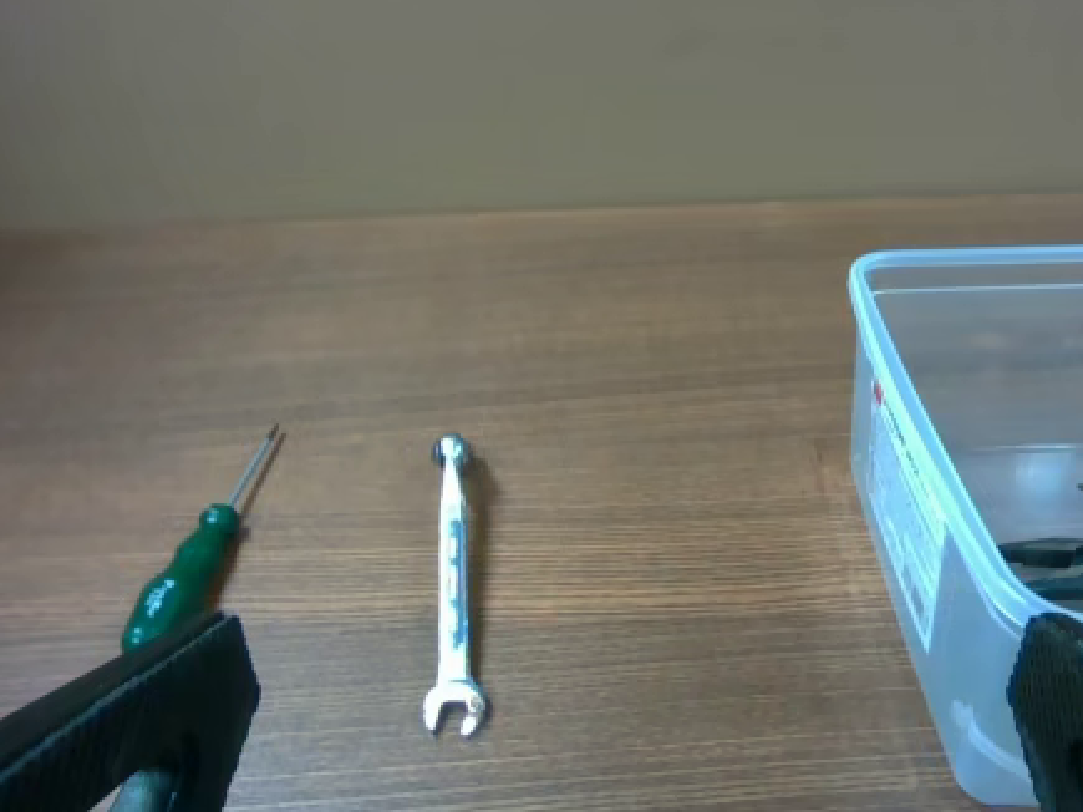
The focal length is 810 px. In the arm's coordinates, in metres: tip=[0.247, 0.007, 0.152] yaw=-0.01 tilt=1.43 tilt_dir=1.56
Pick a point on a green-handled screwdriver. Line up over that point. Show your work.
Green-handled screwdriver: pixel (175, 596)
Where the gripper would land: below the picture
Error right in the picture ≈ -0.175 m
Error up in the picture ≈ 0.138 m
Picture right, in the arm's axes = (cos(yaw), sin(yaw)) = (cos(-0.01), sin(-0.01)) = (1.000, -0.010)
Picture up, in the arm's axes = (-sin(yaw), cos(yaw)) = (0.010, 1.000)
Move = error right · picture right + error up · picture up = -0.175 · (1.000, -0.010) + 0.138 · (0.010, 1.000) = (-0.174, 0.140) m
Target = tip + move = (0.247, 0.007) + (-0.174, 0.140) = (0.073, 0.147) m
Length of the move = √((-0.174)² + 0.140²) = 0.223 m
Lined up to begin with (within 0.02 m)? 0.223 ≥ 0.02, so no
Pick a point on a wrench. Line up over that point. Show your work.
Wrench: pixel (456, 688)
Where the gripper would land: below the picture
Error right in the picture ≈ -0.065 m
Error up in the picture ≈ 0.103 m
Picture right, in the arm's axes = (cos(yaw), sin(yaw)) = (cos(-0.01), sin(-0.01)) = (1.000, -0.010)
Picture up, in the arm's axes = (-sin(yaw), cos(yaw)) = (0.010, 1.000)
Move = error right · picture right + error up · picture up = -0.065 · (1.000, -0.010) + 0.103 · (0.010, 1.000) = (-0.064, 0.104) m
Target = tip + move = (0.247, 0.007) + (-0.064, 0.104) = (0.183, 0.111) m
Length of the move = √((-0.064)² + 0.104²) = 0.122 m
Lined up to begin with (within 0.02 m)? 0.122 ≥ 0.02, so no
